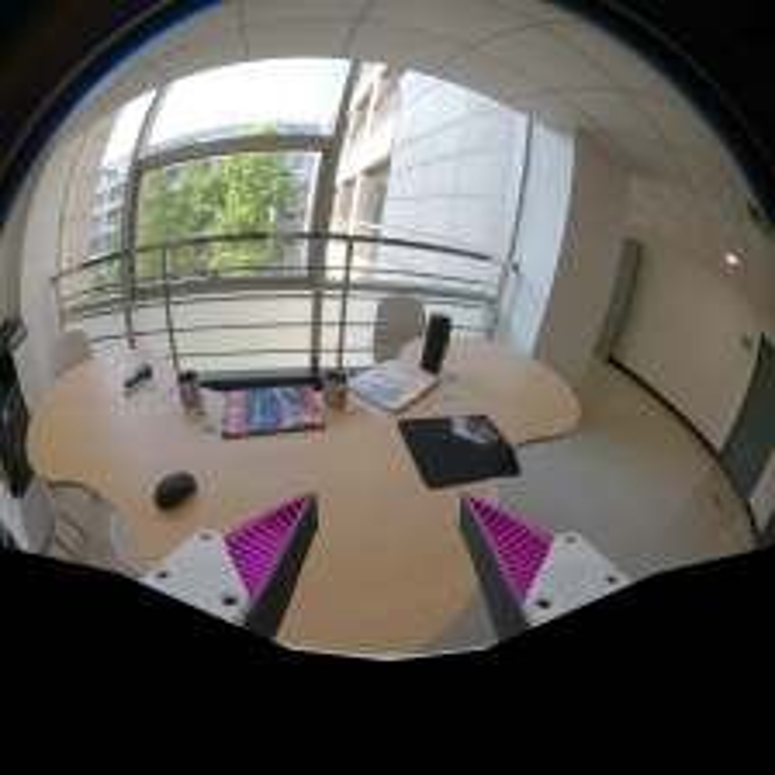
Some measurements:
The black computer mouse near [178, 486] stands 1.3 inches high.
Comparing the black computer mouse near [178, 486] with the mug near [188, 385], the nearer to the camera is the black computer mouse.
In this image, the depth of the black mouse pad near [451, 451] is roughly 29.7 inches.
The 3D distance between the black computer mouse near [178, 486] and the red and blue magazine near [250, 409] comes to 13.0 inches.
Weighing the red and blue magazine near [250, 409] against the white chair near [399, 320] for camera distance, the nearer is the red and blue magazine.
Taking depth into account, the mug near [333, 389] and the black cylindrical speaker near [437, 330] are 17.6 inches apart.
